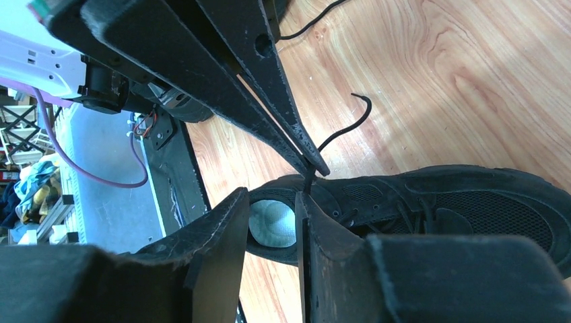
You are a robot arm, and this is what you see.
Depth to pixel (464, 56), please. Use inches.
The range from the camera to pixel (464, 56) is 10.0 inches.
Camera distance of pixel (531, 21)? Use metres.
Pixel (531, 21) is at a depth of 0.228 metres.
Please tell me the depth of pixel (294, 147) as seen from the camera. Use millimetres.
Measured from the camera, pixel (294, 147) is 143 millimetres away.
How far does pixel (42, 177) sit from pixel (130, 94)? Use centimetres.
Taking depth into account, pixel (130, 94) and pixel (42, 177) are 85.6 centimetres apart.
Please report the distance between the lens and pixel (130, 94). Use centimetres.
Pixel (130, 94) sits 50.4 centimetres from the camera.
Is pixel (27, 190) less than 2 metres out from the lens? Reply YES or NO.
YES
